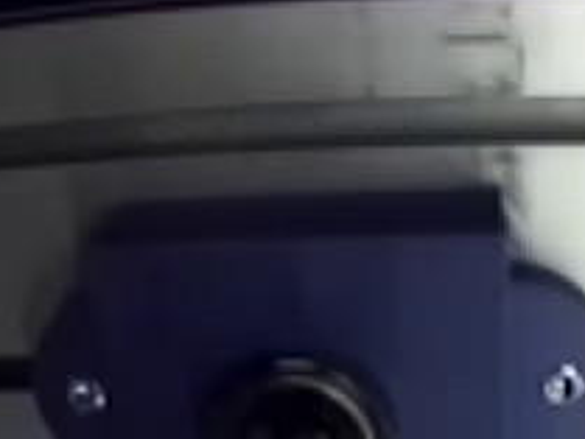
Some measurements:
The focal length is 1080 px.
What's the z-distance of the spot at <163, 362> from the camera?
I'd say 19.4cm.
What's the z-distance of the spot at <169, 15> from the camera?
I'd say 19.8cm.
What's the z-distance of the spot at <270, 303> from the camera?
I'd say 18.7cm.
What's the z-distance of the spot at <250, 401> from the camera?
I'd say 18.6cm.
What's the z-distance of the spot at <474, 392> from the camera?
I'd say 18.7cm.
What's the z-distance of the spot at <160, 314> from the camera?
I'd say 19.1cm.
